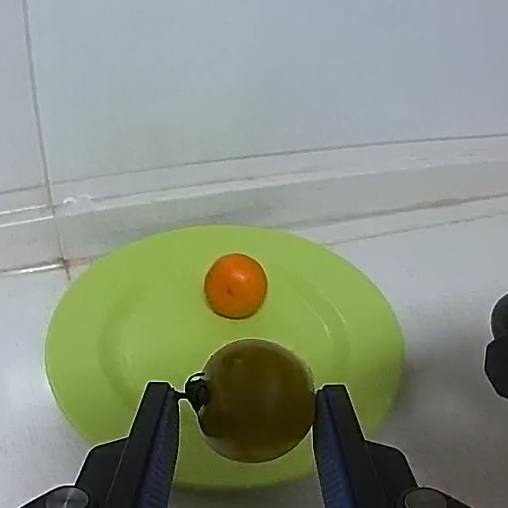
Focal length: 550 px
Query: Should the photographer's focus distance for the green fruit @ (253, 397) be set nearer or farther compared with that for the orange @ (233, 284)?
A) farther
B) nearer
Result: B
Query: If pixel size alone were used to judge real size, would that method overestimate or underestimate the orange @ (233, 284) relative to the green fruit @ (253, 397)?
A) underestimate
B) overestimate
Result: A
